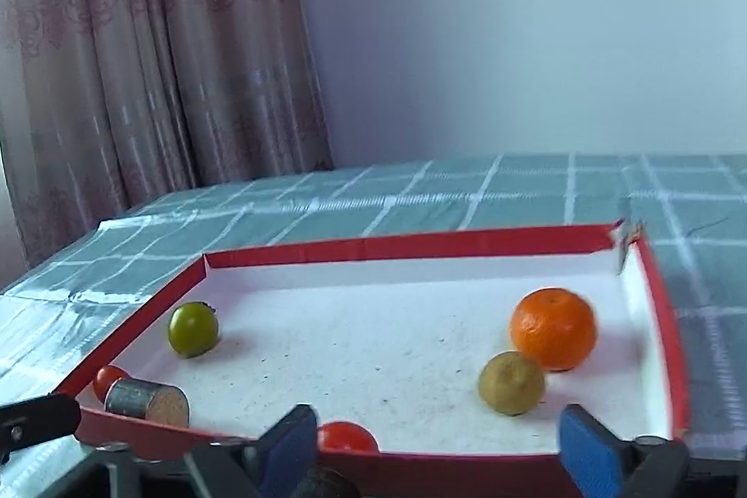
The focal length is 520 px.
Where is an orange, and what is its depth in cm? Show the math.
Position in the image: (554, 332)
Opposite edges: (519, 303), (590, 352)
Apparent size = sqrt((590 - 519)^2 + (352 - 303)^2) = 86 px
Real size ≈ 4.3 cm
Distance from the camera = focal length * real size / apparent size = 520 * 4.3 / 86 = 26.0 cm
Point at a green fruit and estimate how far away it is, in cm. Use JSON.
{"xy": [192, 332], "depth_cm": 30.0}
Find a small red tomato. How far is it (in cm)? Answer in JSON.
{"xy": [358, 436], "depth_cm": 20.1}
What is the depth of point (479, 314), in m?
0.309
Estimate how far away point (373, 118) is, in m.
1.315
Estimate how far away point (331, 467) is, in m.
0.182
